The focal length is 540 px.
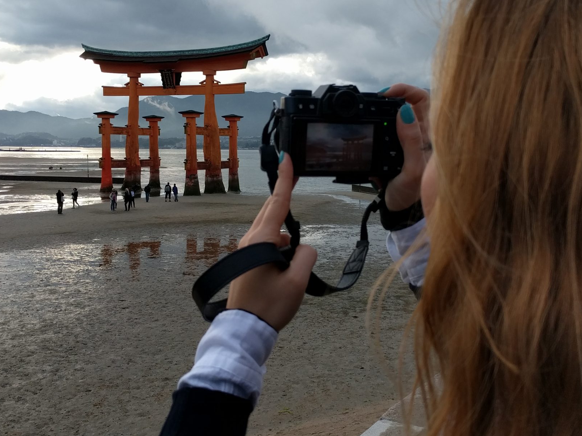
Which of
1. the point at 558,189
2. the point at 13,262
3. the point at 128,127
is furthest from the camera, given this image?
the point at 128,127

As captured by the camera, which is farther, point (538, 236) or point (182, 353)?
point (182, 353)

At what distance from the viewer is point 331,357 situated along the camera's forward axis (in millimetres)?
5771

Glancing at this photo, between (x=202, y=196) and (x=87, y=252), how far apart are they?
13.8 metres

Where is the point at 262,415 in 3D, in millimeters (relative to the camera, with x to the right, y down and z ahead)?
(-232, 1620, 4481)

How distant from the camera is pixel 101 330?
6.92m

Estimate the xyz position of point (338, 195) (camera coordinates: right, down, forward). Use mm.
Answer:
(2601, -1235, 29044)

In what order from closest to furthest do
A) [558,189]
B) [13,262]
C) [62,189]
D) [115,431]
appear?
[558,189], [115,431], [13,262], [62,189]

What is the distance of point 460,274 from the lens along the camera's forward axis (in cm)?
74

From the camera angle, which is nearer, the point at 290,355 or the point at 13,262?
the point at 290,355

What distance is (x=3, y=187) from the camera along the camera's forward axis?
33935mm

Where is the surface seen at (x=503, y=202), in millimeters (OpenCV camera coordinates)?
(292, -22, 731)

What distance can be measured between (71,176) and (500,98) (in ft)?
151

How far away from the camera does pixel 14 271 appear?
10.5 metres

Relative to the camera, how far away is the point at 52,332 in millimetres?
6869

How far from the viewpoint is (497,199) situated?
2.38 feet

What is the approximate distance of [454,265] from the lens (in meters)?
0.75

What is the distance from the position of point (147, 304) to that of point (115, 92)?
20801 millimetres

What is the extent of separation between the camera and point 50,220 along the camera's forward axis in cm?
1772

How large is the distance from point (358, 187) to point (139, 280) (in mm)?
23257

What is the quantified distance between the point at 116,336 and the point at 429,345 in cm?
640

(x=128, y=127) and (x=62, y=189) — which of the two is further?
(x=62, y=189)

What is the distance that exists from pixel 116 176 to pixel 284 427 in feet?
163
